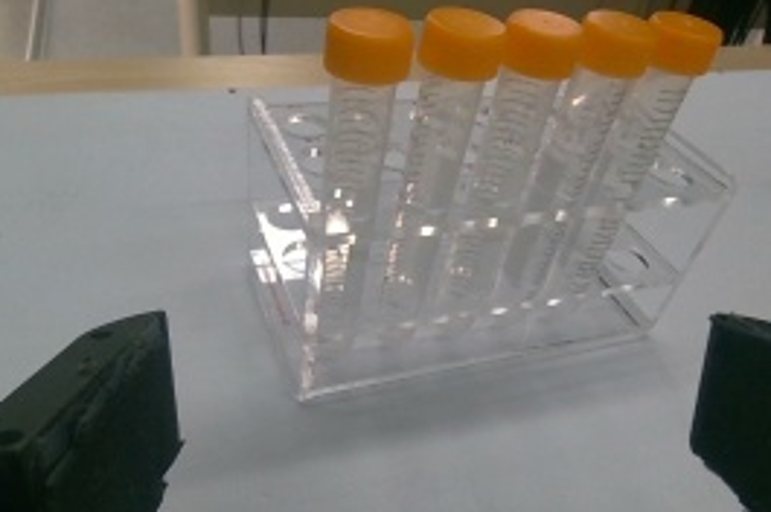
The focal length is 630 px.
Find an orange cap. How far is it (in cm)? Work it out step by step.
Position in the image: (368, 56)
Edge pixels: (327, 46), (411, 46)
Size in pixels = 411 - 327 = 84 px
Real size ≈ 1.9 cm
Depth = focal length · real size / size in pixels = 630 · 1.9 / 84 = 14.2 cm
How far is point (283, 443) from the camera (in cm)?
20.6
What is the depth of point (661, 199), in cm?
20.9
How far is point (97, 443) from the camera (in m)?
0.072
